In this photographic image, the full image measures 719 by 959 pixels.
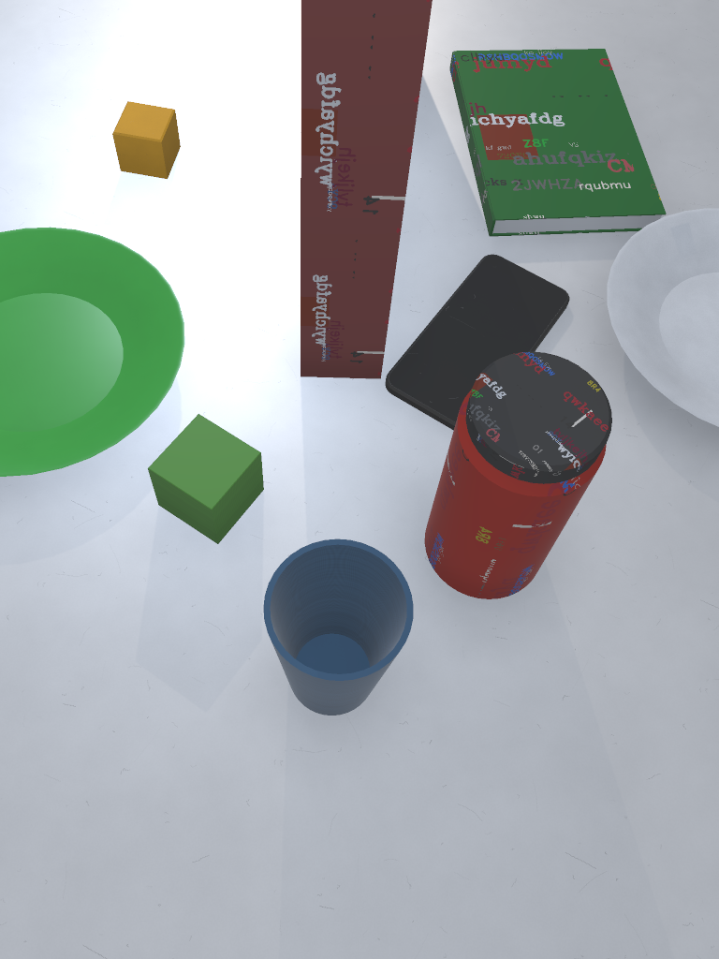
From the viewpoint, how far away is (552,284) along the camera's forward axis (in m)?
0.63

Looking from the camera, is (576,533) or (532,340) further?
(532,340)

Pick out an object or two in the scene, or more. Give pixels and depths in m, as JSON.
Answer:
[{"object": "block", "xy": [207, 478], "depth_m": 0.494}]

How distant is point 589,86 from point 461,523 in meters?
0.46

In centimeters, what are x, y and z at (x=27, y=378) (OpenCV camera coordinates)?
(-21.2, -6.4, 56.8)

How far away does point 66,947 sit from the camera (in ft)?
1.38

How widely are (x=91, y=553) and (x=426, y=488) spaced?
204mm

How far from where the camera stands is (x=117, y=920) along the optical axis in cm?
42.6

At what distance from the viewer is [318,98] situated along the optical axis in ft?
1.31

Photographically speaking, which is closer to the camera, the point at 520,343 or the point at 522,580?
the point at 522,580

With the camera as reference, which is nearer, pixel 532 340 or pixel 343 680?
pixel 343 680

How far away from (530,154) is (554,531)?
361 mm

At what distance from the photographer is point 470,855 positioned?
44.9 cm

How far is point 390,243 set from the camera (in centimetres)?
48.0

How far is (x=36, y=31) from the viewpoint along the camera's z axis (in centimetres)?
74.2

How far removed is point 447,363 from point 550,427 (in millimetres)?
201

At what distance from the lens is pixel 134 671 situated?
485 mm

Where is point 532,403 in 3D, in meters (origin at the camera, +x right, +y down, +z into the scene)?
(0.078, -0.035, 0.402)
